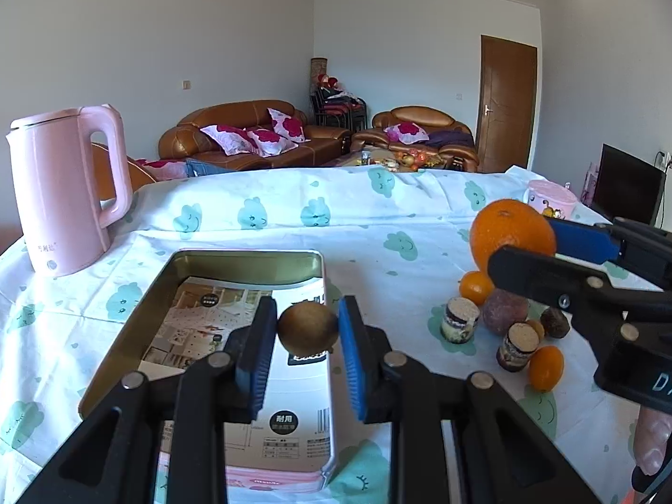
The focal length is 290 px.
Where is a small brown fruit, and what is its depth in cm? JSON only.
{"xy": [309, 329], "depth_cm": 11.4}
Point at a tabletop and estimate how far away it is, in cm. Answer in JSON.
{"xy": [363, 239], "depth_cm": 38.6}
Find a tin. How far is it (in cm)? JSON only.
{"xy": [240, 260], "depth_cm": 28.2}
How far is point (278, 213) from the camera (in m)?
0.42
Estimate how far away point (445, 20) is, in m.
2.95
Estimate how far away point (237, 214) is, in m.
0.42
